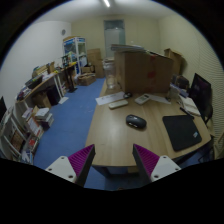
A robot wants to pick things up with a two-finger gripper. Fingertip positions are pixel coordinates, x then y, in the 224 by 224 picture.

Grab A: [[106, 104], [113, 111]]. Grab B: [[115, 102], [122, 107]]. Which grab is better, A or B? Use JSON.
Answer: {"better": "B", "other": "slips"}

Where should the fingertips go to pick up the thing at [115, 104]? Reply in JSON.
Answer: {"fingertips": [[118, 100], [123, 108]]}

